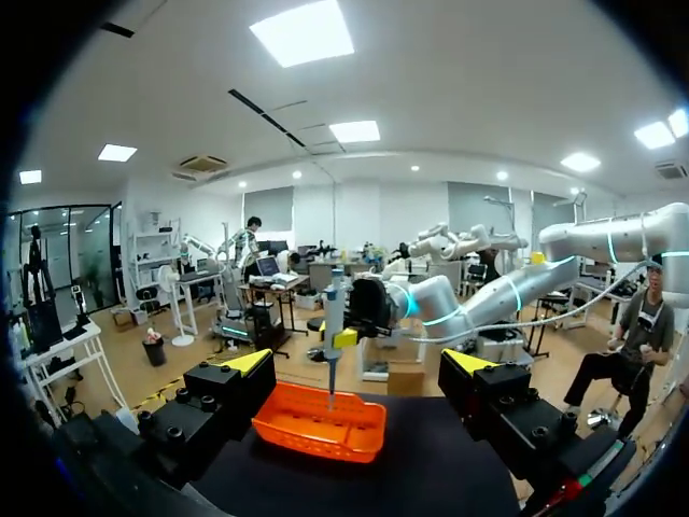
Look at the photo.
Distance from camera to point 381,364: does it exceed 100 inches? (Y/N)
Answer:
N
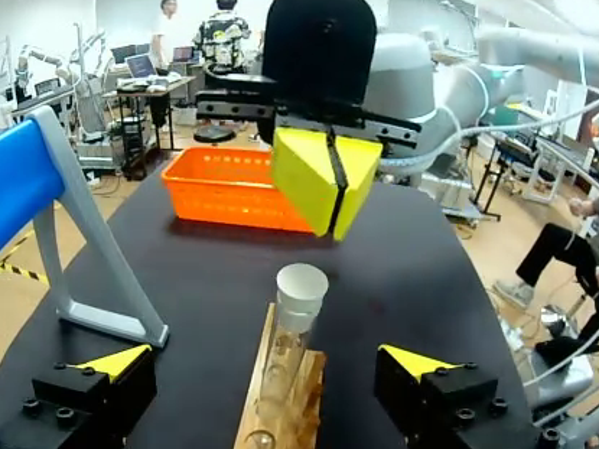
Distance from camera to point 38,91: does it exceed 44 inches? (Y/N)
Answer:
Y
